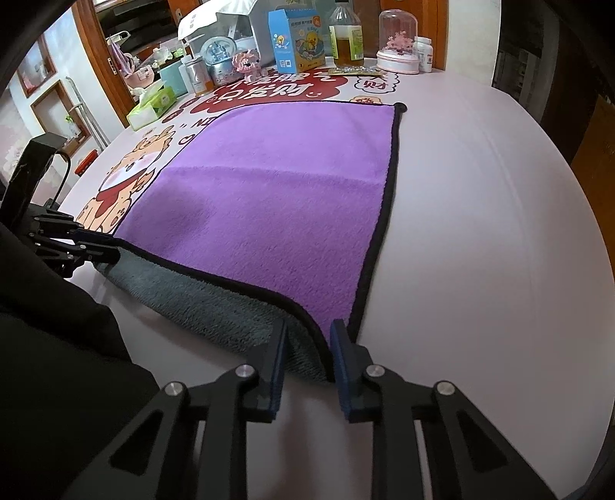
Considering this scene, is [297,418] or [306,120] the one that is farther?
[306,120]

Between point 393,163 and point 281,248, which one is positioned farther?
point 393,163

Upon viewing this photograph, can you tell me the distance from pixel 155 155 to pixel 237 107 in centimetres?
16.8

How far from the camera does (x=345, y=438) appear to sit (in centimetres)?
10.6

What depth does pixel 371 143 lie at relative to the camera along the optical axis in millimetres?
221

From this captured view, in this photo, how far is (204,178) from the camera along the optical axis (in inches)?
9.04

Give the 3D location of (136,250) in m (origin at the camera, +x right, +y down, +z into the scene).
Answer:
(-0.172, -0.014, 0.189)

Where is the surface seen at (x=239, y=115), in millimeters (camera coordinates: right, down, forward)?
(-108, -236, 305)

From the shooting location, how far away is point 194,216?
0.202 m

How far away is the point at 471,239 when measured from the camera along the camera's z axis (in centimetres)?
15.5

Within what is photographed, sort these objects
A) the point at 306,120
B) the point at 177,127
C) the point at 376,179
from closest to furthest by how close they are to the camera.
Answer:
the point at 376,179
the point at 306,120
the point at 177,127

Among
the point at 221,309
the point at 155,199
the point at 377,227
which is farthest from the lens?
the point at 155,199

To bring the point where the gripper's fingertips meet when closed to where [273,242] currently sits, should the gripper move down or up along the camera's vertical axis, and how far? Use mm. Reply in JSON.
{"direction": "up", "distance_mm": 53}

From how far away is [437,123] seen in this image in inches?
9.61

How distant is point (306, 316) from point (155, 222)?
0.193 metres

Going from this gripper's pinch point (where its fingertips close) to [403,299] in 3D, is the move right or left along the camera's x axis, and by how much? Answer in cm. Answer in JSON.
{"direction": "right", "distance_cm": 6.0}

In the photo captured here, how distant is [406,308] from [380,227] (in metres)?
0.063

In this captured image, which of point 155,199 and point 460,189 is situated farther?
point 155,199

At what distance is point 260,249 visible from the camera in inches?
6.77

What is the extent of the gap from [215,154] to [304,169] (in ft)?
0.415

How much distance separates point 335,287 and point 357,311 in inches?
0.84

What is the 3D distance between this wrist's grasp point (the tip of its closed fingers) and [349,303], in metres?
0.031

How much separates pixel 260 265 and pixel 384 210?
10.4 centimetres

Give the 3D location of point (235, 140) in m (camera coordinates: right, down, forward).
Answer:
(-0.093, -0.158, 0.260)

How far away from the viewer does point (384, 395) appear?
0.211 ft

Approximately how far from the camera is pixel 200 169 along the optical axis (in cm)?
24.0

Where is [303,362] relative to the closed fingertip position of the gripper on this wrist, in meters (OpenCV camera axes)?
(-0.004, 0.018, -0.005)
